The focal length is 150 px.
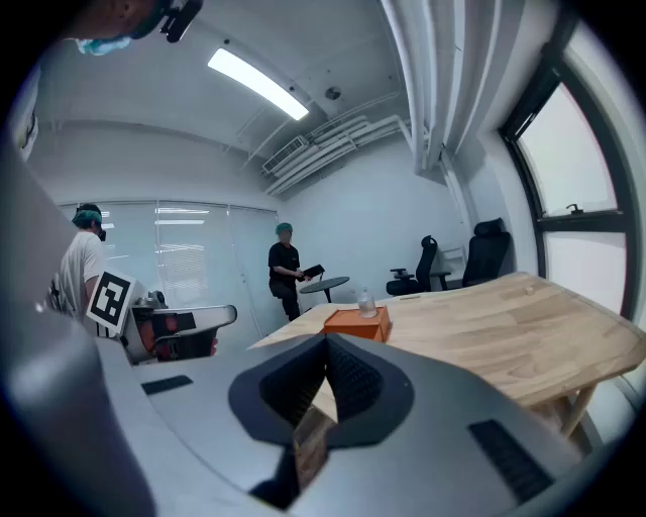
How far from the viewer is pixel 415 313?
60.7cm

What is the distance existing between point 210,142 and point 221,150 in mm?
264

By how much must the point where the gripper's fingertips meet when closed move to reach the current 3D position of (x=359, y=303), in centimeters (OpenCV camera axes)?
(14.7, 12.8, 48.1)

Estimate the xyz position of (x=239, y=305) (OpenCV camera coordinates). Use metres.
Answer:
(-1.293, 0.720, 2.089)

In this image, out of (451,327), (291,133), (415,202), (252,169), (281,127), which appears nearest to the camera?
(451,327)

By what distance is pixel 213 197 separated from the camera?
6.708 ft

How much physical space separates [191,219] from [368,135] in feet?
9.554

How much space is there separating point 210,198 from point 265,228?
1127mm

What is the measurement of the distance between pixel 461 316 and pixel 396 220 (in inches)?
80.08

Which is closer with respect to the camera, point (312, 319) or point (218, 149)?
point (312, 319)

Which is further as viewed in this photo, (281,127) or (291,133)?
(291,133)

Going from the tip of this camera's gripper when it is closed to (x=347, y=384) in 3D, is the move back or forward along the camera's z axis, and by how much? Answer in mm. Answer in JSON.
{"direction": "back", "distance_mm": 27}

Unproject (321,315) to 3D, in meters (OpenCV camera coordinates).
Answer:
(-0.022, 0.371, 0.947)

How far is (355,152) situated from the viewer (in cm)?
240.4

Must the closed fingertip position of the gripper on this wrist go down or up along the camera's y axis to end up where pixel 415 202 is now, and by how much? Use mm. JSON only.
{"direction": "up", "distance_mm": 892}

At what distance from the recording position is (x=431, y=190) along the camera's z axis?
1.882m

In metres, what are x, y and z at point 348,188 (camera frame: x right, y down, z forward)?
(0.422, -1.236, 2.546)

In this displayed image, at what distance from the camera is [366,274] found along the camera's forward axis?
254.1 cm

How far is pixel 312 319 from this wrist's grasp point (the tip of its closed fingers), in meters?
0.863

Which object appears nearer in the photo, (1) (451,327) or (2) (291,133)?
(1) (451,327)

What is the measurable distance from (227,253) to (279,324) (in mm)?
1512

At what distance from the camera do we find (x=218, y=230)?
2.054 metres

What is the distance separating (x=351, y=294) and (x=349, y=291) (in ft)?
0.220

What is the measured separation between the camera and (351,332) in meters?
0.559

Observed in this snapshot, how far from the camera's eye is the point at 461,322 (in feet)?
1.339

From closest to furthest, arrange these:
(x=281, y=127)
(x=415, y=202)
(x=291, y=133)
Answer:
(x=281, y=127) < (x=415, y=202) < (x=291, y=133)

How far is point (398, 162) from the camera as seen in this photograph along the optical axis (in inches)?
81.53
